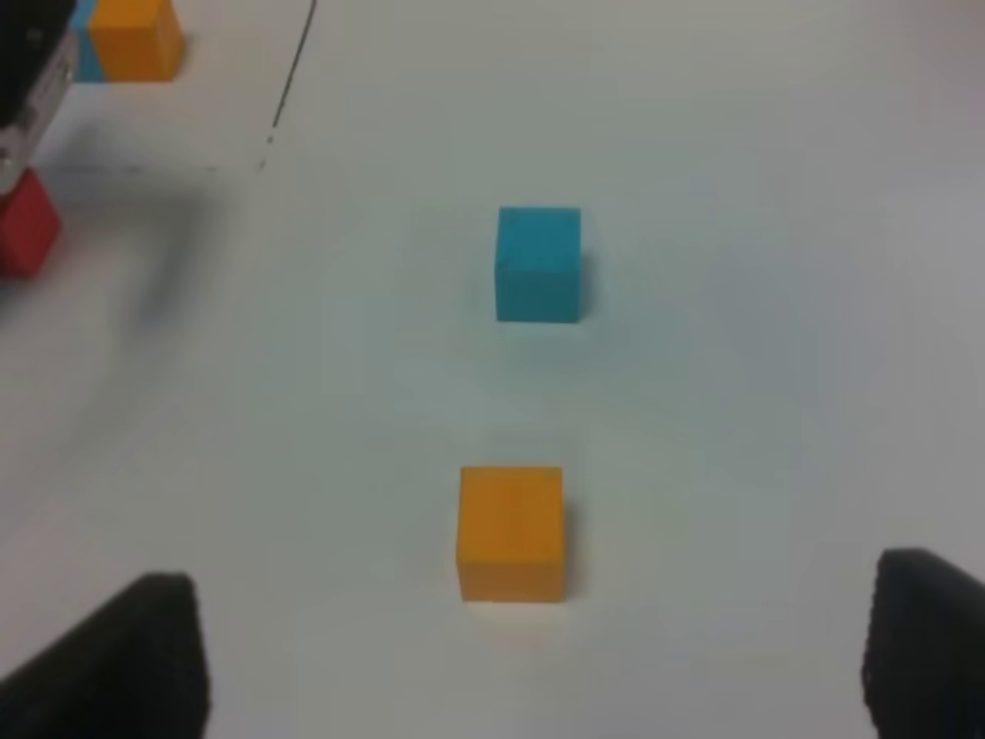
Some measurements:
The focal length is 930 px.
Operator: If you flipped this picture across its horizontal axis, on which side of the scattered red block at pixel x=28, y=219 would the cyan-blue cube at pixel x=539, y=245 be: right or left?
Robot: Right
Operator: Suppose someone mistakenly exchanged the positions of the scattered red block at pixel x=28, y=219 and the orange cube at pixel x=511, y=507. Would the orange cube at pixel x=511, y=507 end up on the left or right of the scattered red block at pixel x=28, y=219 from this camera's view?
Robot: Left
